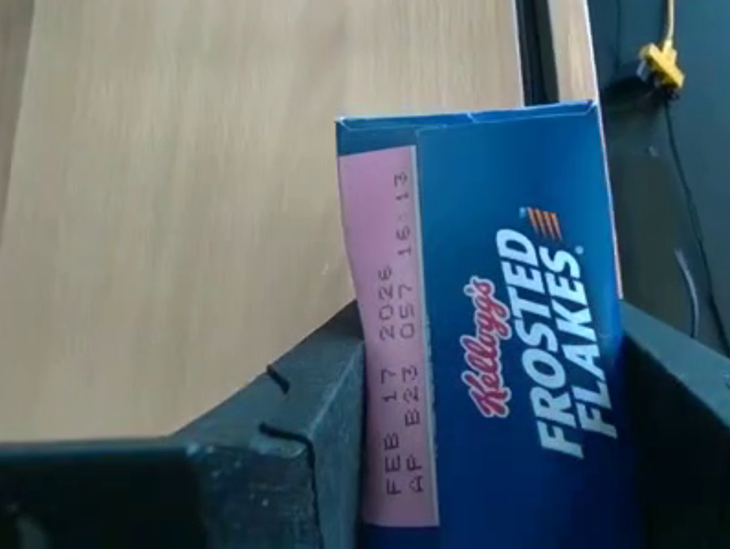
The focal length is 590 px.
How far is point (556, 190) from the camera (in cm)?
9.1
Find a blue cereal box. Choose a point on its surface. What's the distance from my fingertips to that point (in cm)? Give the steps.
Where the fingertips would meet: pixel (492, 321), depth ≈ 10.9 cm
Blue cereal box: pixel (479, 226), depth ≈ 9.1 cm
Ahead = object depth − fingertip depth = 9.1 − 10.9 = -1.8 cm
Right of the fingertips ≈ -0.4 cm
Down from the fingertips ≈ -1.8 cm
Straight-line distance = √(ahead² + right² + down²) = √((-1.8)² + (-0.4)² + (-1.8)²) = 2.6 cm
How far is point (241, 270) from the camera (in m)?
0.220
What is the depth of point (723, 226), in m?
1.162
